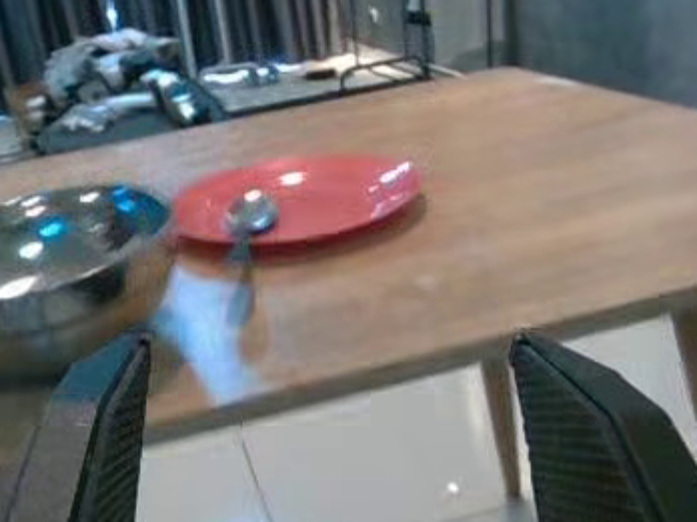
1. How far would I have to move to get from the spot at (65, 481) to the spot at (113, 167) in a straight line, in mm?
853 mm
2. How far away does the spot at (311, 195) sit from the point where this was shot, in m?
0.687 m
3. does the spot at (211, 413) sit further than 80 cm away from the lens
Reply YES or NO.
NO
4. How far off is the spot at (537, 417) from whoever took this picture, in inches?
4.1 in
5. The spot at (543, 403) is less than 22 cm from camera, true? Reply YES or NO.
YES
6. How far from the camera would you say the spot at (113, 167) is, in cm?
88.2 cm
